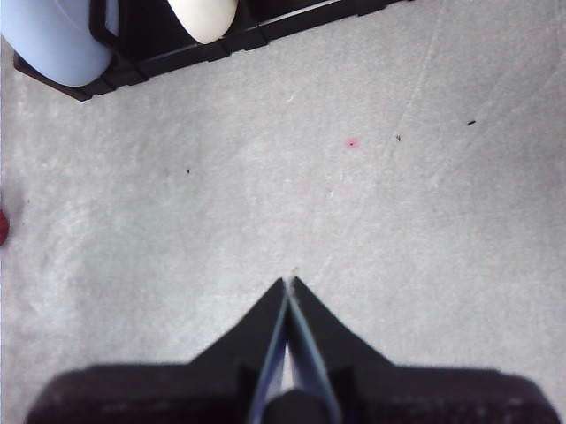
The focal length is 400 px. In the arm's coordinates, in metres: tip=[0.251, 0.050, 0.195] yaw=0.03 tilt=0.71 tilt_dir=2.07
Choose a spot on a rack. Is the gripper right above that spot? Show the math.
Rack: pixel (152, 46)
Spot straight below the gripper: (376, 302)
Gap right in the image ~ -0.220 m
Gap up in the image ~ 0.261 m
Image right, in the arm's axes = (cos(yaw), sin(yaw)) = (cos(0.03), sin(0.03)) = (1.000, 0.030)
Image up, in the arm's axes = (-sin(yaw), cos(yaw)) = (-0.030, 1.000)
Move = gap right * image right + gap up * image up = -0.220 * (1.000, 0.030) + 0.261 * (-0.030, 1.000) = (-0.228, 0.254) m
Goal = tip + move = (0.251, 0.050) + (-0.228, 0.254) = (0.023, 0.304) m
Length of the move = sqrt((-0.228)**2 + 0.254**2) = 0.341 m
Lined up (within 0.02 m)? 0.341 >= 0.02, so no
